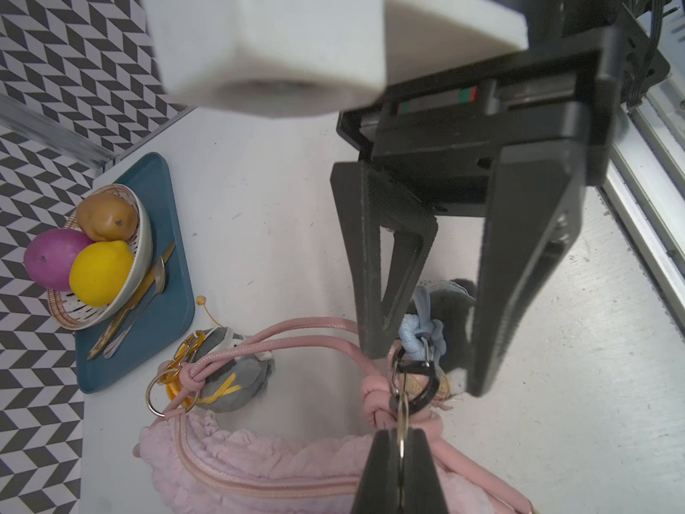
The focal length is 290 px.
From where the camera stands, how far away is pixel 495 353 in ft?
0.278

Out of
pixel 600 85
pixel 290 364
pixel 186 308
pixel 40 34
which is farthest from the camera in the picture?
pixel 40 34

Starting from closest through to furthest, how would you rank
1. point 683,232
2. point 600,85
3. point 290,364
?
point 600,85
point 683,232
point 290,364

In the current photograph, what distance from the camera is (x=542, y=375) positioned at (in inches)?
8.20

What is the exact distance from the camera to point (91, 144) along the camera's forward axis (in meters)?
0.559

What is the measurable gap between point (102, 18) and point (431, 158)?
1.794 ft

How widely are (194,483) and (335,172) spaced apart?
20.0 cm

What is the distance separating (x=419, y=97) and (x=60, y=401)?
0.603m

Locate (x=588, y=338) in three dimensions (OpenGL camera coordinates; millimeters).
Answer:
(189, -58, -202)

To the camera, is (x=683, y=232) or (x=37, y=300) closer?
(x=683, y=232)

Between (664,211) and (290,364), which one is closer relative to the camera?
(664,211)

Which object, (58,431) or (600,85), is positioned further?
(58,431)

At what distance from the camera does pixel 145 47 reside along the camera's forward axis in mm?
455

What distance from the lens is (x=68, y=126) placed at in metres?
0.531

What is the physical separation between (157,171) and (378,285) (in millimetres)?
515

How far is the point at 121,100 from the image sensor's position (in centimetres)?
50.7

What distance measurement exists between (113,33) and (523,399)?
640 millimetres

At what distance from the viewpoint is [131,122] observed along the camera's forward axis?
539mm

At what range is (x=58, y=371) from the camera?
0.454m

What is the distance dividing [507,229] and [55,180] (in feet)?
2.328

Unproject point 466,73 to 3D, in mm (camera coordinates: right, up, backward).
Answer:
(36, 49, -81)

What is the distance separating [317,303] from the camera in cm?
31.1

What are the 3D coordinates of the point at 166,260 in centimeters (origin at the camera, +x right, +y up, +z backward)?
(-24.2, -0.6, -42.7)
